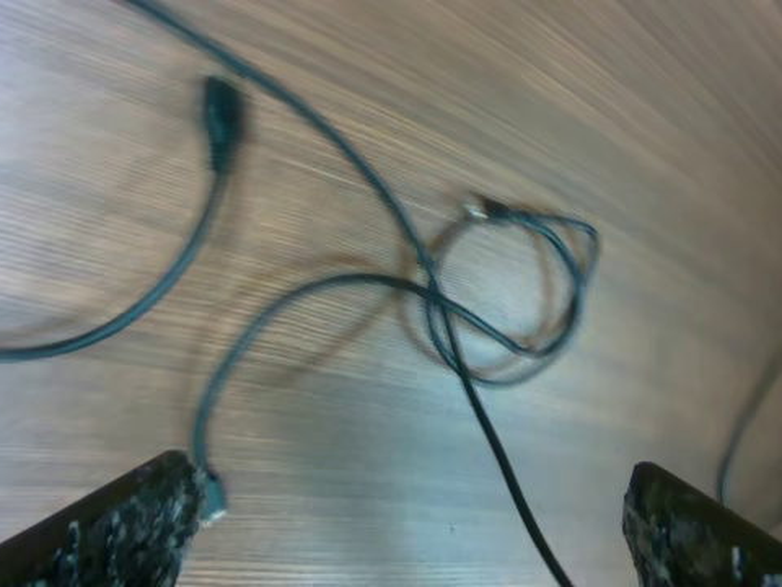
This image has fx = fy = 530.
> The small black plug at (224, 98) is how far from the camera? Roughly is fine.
The depth is 25 centimetres.
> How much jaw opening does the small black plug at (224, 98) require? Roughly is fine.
That'd be about 2 centimetres.
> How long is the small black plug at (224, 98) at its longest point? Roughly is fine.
4 centimetres or so.
